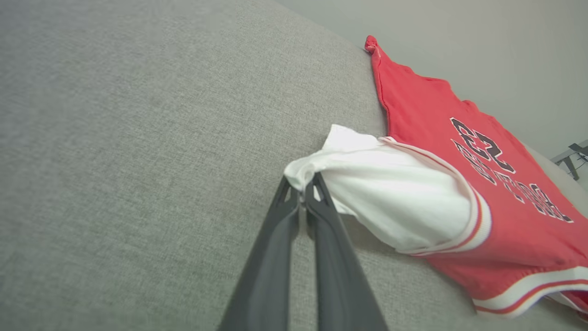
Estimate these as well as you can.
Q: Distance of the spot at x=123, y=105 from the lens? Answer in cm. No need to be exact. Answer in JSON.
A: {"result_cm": 15}
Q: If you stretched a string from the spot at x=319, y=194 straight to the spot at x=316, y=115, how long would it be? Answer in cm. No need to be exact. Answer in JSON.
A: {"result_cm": 13}
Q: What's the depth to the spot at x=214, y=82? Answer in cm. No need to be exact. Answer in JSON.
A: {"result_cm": 19}
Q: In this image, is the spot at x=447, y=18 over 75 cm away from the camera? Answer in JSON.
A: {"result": false}
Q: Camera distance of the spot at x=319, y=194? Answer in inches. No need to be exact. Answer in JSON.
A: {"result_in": 3}
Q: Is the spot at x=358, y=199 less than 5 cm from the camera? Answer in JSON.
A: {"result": false}
